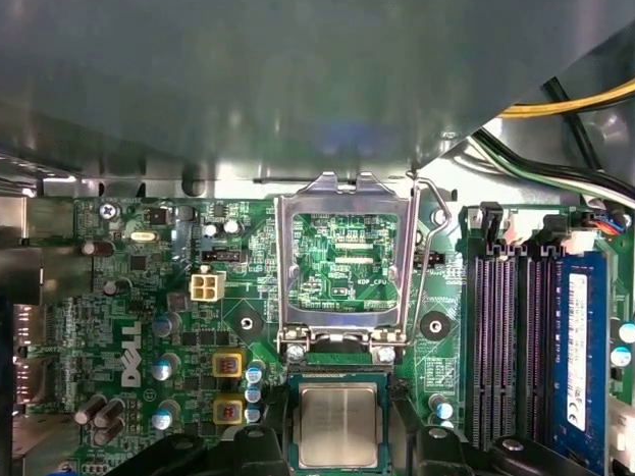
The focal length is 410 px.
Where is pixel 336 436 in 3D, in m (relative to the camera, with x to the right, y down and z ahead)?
(0.007, 0.075, 0.150)

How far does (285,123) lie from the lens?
3.50 inches

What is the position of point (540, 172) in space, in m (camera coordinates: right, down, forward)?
(0.087, -0.025, 0.157)

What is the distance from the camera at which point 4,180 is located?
0.15 m

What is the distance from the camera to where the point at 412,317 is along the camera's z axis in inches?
6.31

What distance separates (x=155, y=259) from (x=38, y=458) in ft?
0.25

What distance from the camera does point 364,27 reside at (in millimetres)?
48

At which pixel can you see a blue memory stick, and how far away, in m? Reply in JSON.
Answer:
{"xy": [580, 361], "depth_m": 0.138}

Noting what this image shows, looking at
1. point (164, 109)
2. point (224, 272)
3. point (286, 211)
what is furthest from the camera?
point (224, 272)

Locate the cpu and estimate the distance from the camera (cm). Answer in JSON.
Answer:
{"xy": [337, 424], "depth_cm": 15.0}

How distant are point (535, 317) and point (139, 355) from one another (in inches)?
6.16

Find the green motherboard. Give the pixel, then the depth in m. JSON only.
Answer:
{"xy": [143, 300], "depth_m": 0.160}

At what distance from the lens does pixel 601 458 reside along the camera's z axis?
5.07 inches

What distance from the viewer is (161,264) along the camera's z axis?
0.16 m

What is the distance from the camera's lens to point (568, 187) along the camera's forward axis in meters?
0.16

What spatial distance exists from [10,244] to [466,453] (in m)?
0.15

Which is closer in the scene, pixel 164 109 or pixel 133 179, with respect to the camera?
pixel 164 109

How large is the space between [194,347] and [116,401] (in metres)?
0.04

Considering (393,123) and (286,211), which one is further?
(286,211)

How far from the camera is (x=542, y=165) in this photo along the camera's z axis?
0.522 feet
